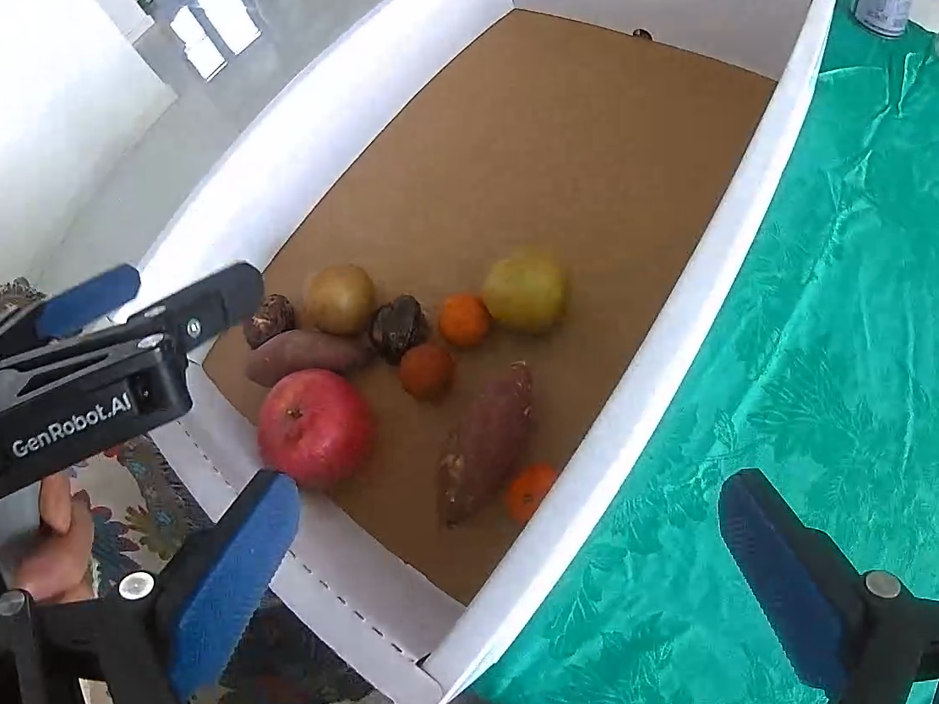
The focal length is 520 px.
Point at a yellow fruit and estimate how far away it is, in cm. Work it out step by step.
Position in the image: (524, 288)
Edges: (483, 281), (569, 300)
Size in the image = sqrt((569 - 483)**2 + (300 - 281)**2) = 88 px
Actual size ~ 4.8 cm
Distance from the camera = focal length * actual size / size in the image = 520 * 4.8 / 88 = 28.4 cm
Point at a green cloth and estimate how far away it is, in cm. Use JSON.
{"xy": [920, 338], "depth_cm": 24.6}
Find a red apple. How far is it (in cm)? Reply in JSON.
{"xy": [318, 428], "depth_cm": 24.7}
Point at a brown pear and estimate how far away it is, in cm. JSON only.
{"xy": [339, 297], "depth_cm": 29.5}
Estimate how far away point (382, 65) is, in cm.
35.2
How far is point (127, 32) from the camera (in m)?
1.968
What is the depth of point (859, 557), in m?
0.209
